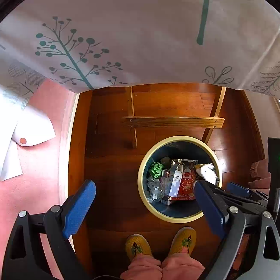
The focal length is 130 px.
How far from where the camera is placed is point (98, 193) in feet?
1.821

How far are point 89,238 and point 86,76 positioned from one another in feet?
2.241

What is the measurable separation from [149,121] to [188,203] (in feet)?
1.087

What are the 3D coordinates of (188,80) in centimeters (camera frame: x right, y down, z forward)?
(4.7, -5.8, 11.5)

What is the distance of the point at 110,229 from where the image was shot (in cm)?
49.9

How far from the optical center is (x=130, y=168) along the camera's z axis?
588 mm

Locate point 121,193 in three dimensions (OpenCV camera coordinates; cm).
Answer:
(-8.1, 23.6, 55.4)

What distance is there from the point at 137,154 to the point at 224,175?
448mm

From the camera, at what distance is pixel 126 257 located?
45.0 cm

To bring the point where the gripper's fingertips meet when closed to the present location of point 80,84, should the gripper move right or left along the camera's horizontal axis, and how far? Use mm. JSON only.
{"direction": "left", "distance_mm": 63}

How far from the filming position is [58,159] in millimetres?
273

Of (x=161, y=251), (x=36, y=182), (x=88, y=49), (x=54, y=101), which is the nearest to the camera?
(x=88, y=49)

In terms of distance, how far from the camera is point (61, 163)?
288mm

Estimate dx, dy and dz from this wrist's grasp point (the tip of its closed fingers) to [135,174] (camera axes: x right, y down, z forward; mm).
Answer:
(-22, 113, 448)

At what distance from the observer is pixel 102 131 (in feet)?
2.129

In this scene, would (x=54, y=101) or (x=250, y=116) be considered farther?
(x=250, y=116)

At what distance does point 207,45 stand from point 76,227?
0.161 meters

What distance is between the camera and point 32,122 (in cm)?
14.7

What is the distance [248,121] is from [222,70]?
83.3 cm

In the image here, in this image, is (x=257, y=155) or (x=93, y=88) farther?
(x=257, y=155)

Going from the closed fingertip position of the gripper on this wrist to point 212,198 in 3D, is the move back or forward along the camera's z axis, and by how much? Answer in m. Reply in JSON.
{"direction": "back", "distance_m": 0.051}

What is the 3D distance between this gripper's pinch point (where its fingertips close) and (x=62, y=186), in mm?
257

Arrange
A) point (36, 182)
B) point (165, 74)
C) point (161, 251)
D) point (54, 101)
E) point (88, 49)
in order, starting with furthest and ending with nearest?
point (161, 251)
point (54, 101)
point (36, 182)
point (165, 74)
point (88, 49)

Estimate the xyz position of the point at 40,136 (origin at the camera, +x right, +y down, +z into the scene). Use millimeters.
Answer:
(-157, -7, 167)

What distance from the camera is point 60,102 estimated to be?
0.278m

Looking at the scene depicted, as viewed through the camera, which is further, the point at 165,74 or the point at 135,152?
the point at 135,152

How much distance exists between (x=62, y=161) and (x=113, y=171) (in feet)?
1.040
